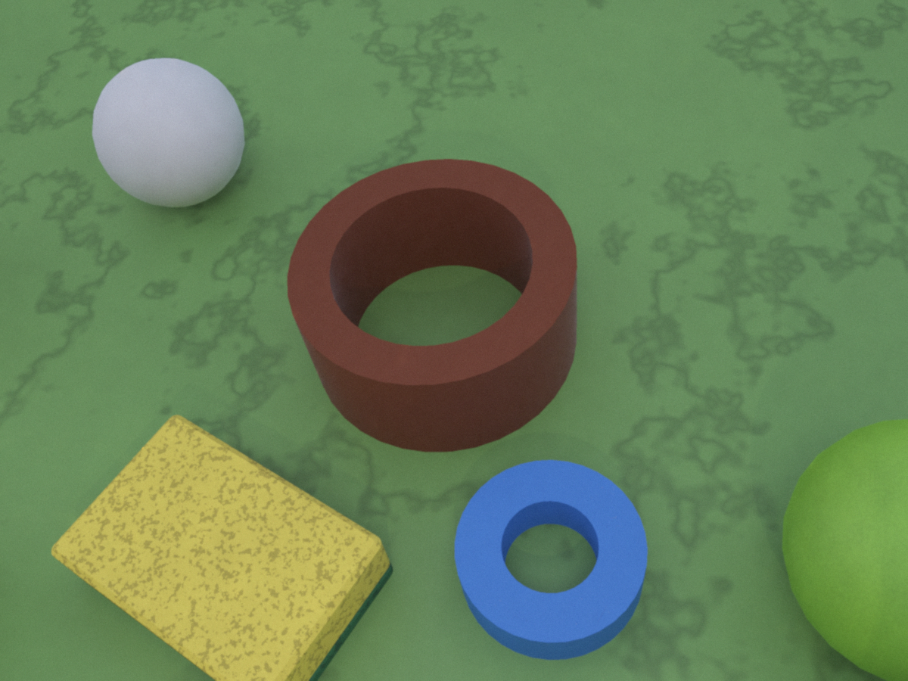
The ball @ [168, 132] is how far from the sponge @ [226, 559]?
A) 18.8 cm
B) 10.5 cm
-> A)
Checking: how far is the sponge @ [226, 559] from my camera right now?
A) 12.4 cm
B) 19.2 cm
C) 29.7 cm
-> C)
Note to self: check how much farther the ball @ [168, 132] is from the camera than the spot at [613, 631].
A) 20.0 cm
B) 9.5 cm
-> B)
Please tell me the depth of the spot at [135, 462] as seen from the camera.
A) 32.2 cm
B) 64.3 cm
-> A)
